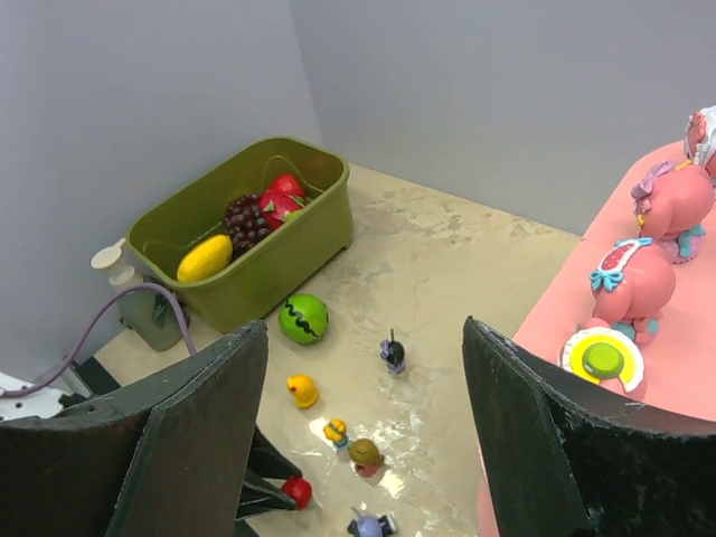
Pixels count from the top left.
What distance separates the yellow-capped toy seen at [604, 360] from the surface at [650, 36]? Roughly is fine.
approx 55cm
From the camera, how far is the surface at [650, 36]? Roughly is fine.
The surface at [650, 36] sits about 55cm away.
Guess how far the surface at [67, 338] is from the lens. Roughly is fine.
Roughly 81cm.
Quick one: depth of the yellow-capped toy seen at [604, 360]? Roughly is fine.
Depth: 19cm.
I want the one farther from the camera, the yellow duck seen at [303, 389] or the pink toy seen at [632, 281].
Looks like the yellow duck.
